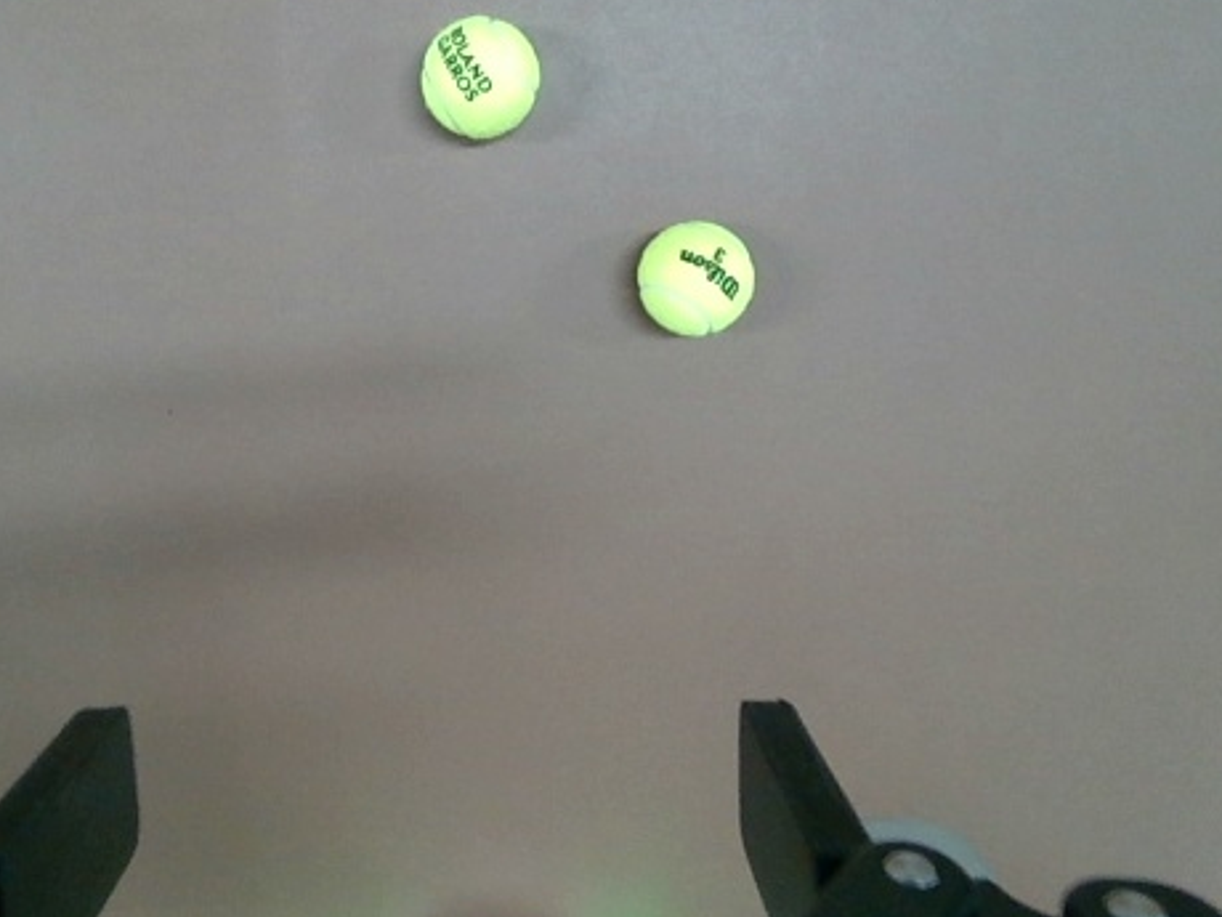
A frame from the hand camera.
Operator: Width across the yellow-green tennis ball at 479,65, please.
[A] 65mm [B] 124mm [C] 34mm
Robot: A
